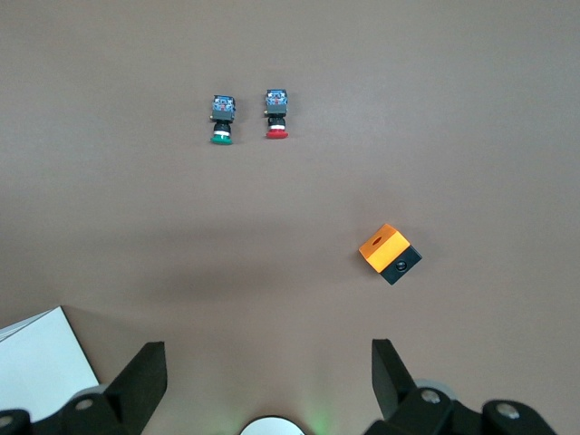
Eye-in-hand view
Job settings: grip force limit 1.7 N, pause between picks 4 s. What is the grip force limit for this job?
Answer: 1.7 N
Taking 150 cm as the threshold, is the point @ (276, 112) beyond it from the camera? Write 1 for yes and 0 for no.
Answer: 0
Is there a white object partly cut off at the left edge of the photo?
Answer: Yes, there is.
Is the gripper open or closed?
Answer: The gripper is open.
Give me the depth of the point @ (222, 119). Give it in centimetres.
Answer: 60.3
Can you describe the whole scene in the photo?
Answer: A plain greyish-beige surface is seen from above, with a few small objects spread across it. Two small dark items with coloured ends stand side by side, and an orange and black block lies apart from them. Black gripper fingers and part of a white object show along the lower edge.
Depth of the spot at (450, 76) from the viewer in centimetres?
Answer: 61.1
